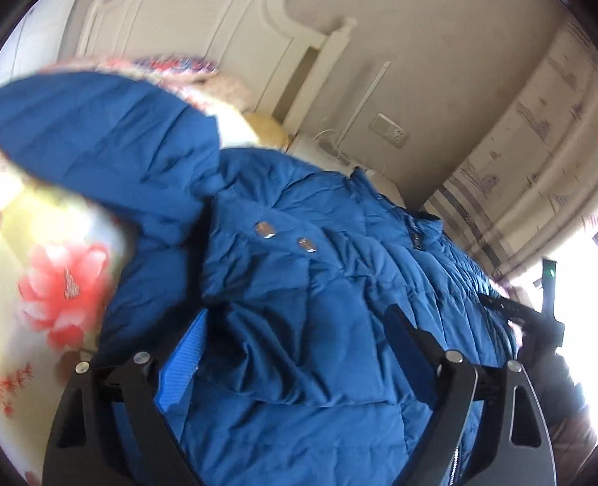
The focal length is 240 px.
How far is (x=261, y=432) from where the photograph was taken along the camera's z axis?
8.6 cm

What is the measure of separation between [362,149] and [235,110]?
2.565 feet

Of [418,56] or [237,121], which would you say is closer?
[237,121]

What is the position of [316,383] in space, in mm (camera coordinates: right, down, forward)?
(8, 65, 96)

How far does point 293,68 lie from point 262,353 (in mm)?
990

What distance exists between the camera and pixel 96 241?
0.122 m

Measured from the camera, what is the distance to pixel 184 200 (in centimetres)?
13.7

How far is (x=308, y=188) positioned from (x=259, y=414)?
217 mm

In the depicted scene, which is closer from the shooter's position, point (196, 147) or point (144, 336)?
point (144, 336)

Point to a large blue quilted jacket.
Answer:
(338,261)

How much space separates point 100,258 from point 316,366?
0.150 meters

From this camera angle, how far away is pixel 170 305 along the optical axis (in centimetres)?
10.7

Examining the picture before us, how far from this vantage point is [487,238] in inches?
23.88

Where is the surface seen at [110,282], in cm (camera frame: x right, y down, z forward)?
(-12.0, 2.5, 11.6)

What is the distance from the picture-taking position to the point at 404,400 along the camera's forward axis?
0.119 metres

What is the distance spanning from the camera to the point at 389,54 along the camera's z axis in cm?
67.9

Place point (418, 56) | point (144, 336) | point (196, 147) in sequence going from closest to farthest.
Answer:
point (144, 336)
point (196, 147)
point (418, 56)

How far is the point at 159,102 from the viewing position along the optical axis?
0.526 ft
